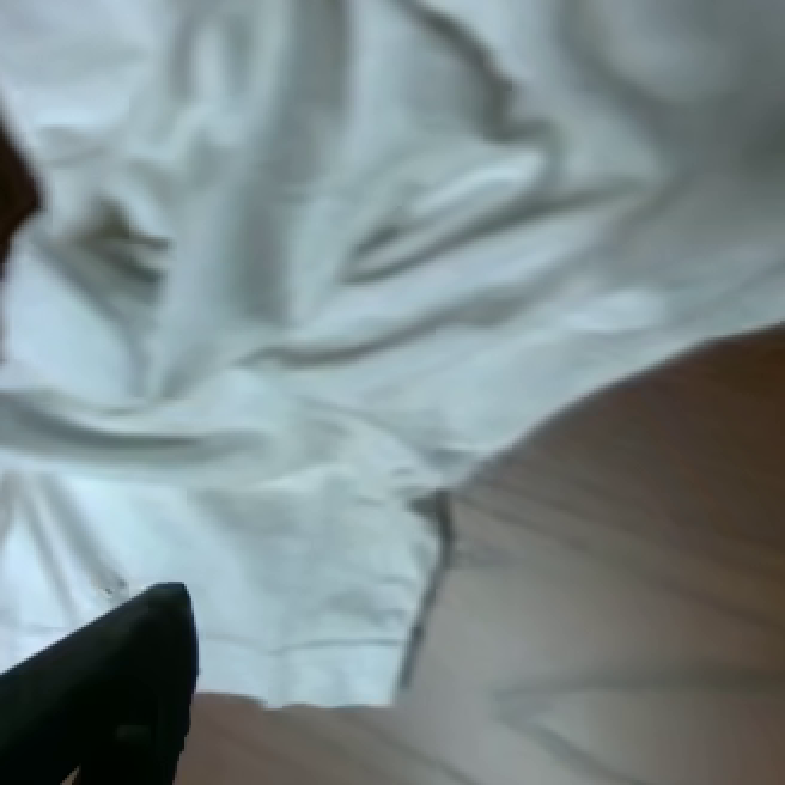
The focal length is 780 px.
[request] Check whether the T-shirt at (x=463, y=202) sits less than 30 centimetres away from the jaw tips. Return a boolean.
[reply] true
